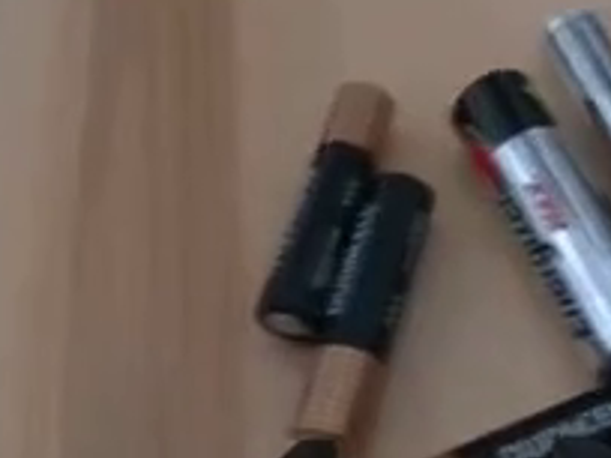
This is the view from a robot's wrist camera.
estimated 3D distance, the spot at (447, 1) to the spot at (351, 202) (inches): 2
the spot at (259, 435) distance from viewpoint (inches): 5
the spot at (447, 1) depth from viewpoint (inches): 7
